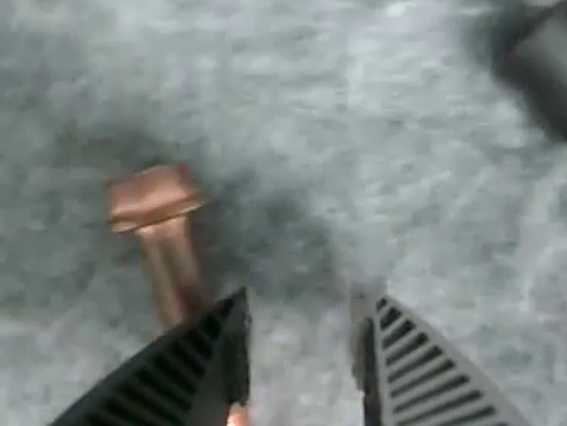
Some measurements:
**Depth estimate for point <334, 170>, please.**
14 cm

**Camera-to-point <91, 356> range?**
14 cm

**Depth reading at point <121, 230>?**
12 cm

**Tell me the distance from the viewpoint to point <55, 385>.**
14 cm

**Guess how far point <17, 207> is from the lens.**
13 cm

